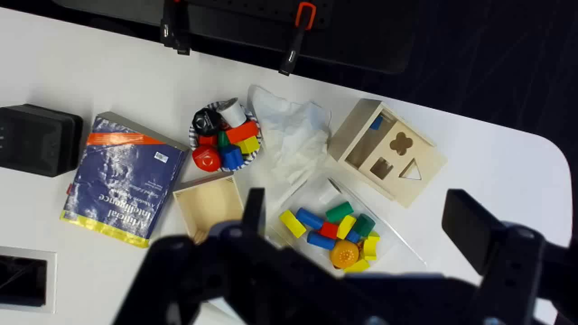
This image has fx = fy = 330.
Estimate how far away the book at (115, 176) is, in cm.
62.5
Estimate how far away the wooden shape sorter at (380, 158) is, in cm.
63.6
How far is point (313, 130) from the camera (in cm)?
72.7
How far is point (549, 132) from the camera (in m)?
1.668
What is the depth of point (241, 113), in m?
0.636
